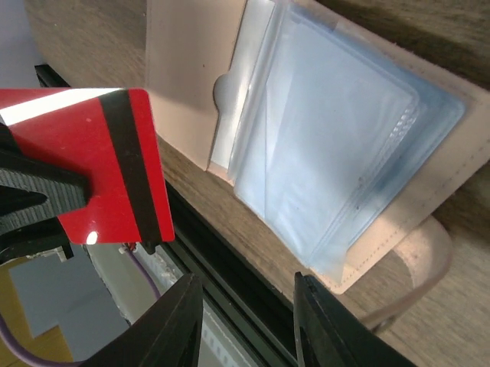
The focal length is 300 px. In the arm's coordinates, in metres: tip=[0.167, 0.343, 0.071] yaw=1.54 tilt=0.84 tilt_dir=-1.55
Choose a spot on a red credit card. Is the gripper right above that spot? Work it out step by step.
Red credit card: at (99, 164)
Where the gripper would land: (334, 231)
Gap right in the picture ≈ -0.074 m
Gap up in the picture ≈ 0.025 m
Picture right, in the arm's axes = (cos(yaw), sin(yaw)) = (cos(1.54), sin(1.54)) = (0.031, 1.000)
Picture up, in the arm's axes = (-sin(yaw), cos(yaw)) = (-1.000, 0.031)
Move = gap right · picture right + gap up · picture up = -0.074 · (0.031, 1.000) + 0.025 · (-1.000, 0.031) = (-0.027, -0.073) m
Goal = tip + move = (0.167, 0.343) + (-0.027, -0.073) = (0.140, 0.270) m
Length of the move = √((-0.027)² + (-0.073)²) = 0.078 m
Lined up (within 0.02 m)? 0.078 ≥ 0.02, so no
